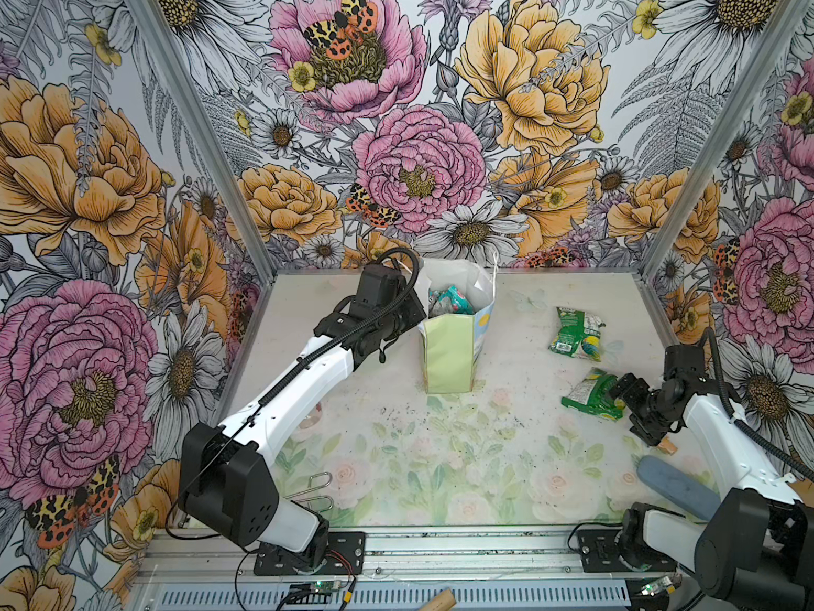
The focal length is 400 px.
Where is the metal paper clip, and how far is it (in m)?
(299, 495), 0.828 m
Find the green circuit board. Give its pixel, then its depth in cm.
(318, 587), 72.0 cm
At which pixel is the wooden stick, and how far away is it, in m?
(445, 601), 0.692 m
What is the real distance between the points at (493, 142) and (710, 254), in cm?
61.2
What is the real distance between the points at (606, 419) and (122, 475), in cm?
95.3
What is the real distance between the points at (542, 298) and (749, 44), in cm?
70.9
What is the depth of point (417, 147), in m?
0.971
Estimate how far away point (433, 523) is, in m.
0.793
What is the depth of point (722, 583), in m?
0.418
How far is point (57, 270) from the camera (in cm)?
58.6
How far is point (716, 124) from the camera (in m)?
0.922
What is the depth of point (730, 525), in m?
0.418
